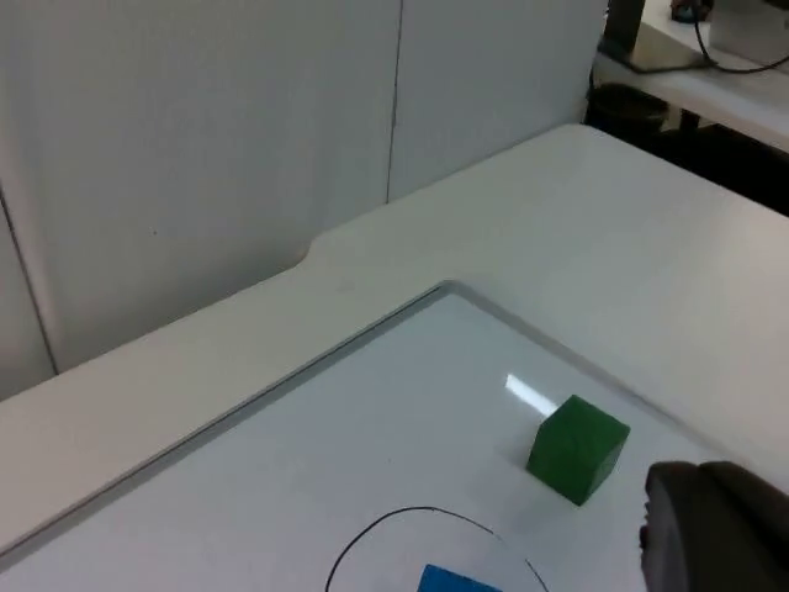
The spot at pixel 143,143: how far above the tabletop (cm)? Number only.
16.4

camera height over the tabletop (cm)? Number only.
45.6

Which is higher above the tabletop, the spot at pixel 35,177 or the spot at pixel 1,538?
spot at pixel 35,177

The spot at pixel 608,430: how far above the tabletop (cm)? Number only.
5.4

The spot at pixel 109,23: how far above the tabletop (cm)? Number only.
26.2

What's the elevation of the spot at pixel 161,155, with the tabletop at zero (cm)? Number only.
14.8

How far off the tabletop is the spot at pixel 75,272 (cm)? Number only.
6.7

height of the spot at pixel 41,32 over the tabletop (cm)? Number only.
26.5

